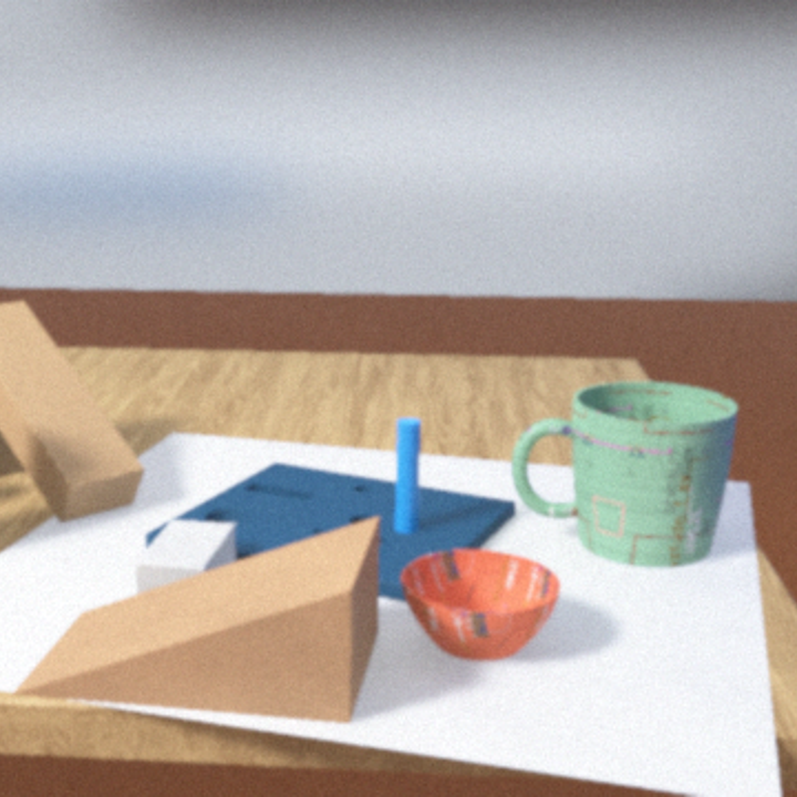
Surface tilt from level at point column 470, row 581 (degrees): 63 degrees
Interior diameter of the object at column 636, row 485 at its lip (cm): 9.0 centimeters
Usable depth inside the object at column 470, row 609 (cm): 3.1 centimeters
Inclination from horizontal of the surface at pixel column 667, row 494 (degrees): 85 degrees
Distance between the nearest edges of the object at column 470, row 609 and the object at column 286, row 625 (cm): 1.2 centimeters
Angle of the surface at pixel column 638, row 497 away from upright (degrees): 5 degrees
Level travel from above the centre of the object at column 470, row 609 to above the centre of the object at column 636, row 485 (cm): 18.0 centimeters
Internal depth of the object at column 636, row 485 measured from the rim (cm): 8.6 centimeters
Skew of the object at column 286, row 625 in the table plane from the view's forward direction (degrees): 83 degrees
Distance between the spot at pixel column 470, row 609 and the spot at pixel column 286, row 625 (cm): 14.6 centimeters
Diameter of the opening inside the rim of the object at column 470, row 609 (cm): 7.8 centimeters
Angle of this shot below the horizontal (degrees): 15 degrees
